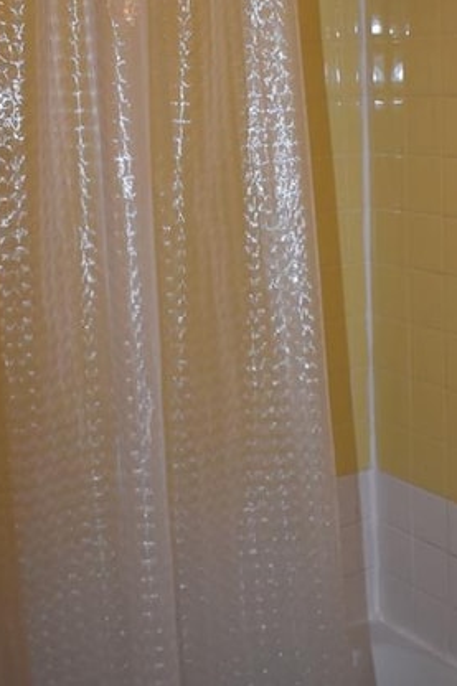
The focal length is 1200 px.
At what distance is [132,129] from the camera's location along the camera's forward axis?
4.84 feet

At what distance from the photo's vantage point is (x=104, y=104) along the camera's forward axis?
147cm

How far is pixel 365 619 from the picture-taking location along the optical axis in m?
2.65

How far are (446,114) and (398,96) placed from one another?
16 centimetres

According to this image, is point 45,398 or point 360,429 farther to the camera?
point 360,429

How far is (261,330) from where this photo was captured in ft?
5.39

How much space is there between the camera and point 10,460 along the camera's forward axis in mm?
1556

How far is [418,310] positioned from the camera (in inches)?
96.4

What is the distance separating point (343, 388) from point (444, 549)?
1.30 ft

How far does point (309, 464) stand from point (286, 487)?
5cm

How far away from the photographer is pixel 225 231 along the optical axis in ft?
5.27

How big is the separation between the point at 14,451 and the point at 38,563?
0.15 metres

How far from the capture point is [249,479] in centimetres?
167

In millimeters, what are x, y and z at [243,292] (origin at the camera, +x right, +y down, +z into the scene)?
(20, -69, 1629)

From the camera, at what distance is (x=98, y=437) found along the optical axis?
5.15ft

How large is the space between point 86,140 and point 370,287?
121cm

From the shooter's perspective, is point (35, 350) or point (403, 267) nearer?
point (35, 350)

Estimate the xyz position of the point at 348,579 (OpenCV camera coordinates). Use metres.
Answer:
(0.26, 0.51, 2.64)

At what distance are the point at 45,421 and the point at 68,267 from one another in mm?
200

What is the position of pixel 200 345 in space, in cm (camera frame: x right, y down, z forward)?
(-4, 0, 162)

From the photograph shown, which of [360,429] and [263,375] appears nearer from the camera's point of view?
[263,375]
